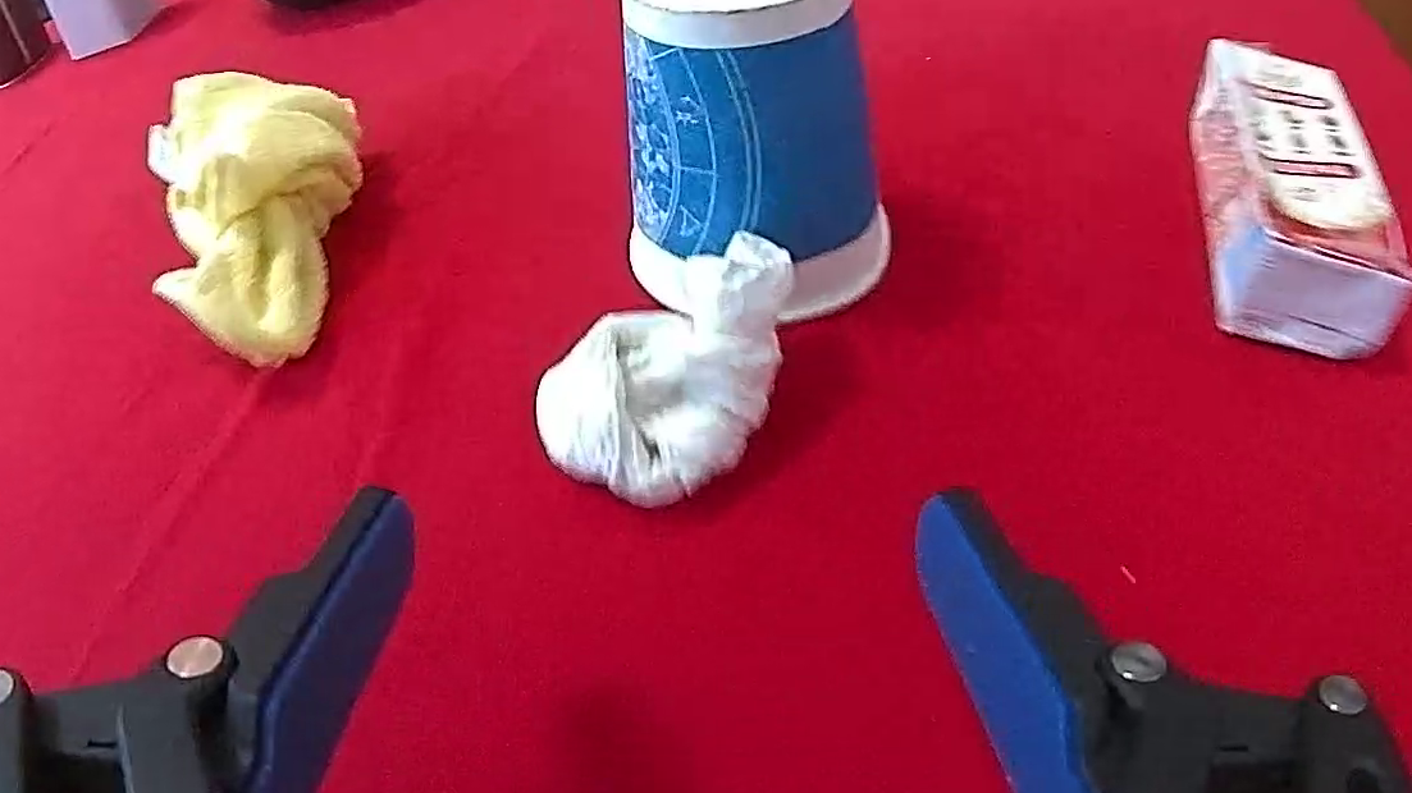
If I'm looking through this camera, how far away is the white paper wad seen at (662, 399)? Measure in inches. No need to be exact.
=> 6 inches.
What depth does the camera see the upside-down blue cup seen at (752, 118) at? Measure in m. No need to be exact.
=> Maybe 0.17 meters.
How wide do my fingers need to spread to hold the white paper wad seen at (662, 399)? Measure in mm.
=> Somewhere near 38 millimeters.
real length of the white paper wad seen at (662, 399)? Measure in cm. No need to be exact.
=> It's about 7 centimeters long.
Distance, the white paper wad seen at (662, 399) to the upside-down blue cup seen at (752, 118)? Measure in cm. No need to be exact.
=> 6 centimeters
